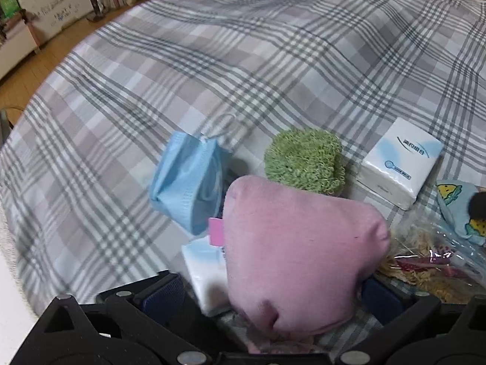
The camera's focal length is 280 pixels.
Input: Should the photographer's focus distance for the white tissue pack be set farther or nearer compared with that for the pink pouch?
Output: Farther
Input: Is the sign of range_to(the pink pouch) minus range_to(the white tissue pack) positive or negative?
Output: Negative
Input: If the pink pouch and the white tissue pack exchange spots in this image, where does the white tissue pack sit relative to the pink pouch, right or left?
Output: Right
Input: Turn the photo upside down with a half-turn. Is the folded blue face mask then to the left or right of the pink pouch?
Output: Right
